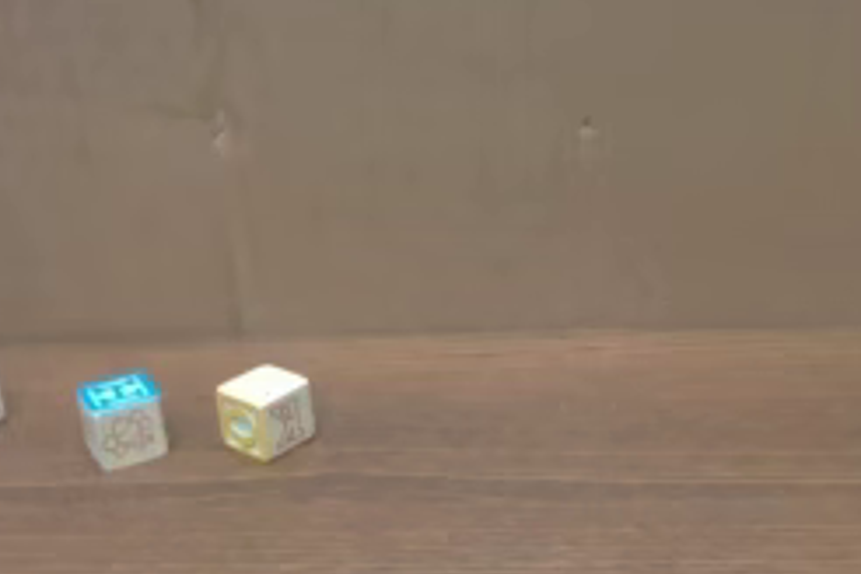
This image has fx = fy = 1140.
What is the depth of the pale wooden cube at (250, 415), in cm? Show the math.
Real size ~ 4.0 cm
Opposite edges: (218, 421), (308, 406)
Size in the image = sqrt((308 - 218)**2 + (421 - 406)**2) = 91 px
Depth = focal length * real size / size in the image = 1140 * 4.0 / 91 = 50.1 cm
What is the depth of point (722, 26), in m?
0.566
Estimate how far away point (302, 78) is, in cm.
58.2
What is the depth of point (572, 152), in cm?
59.6
